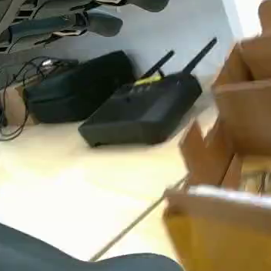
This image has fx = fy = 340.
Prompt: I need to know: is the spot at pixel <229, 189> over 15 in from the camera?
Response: No.

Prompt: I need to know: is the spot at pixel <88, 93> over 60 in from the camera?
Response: No.

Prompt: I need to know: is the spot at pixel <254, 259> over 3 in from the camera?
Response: Yes.

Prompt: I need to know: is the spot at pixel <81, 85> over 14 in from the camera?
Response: Yes.

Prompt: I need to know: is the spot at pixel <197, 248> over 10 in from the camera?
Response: No.

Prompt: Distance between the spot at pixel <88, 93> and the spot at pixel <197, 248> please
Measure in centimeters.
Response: Somewhere around 60.4 cm.

